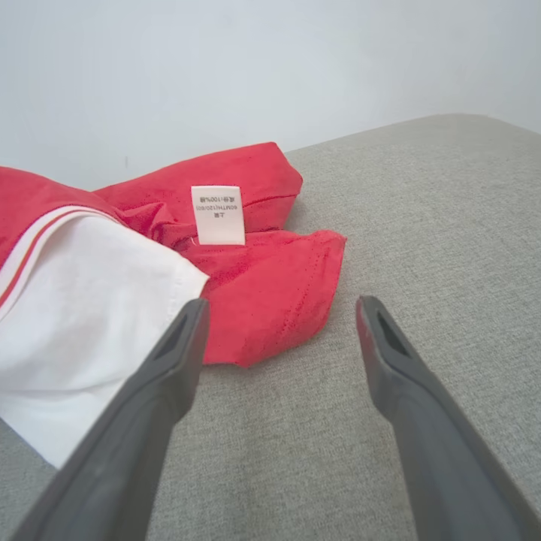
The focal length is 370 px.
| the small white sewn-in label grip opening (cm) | 3 |
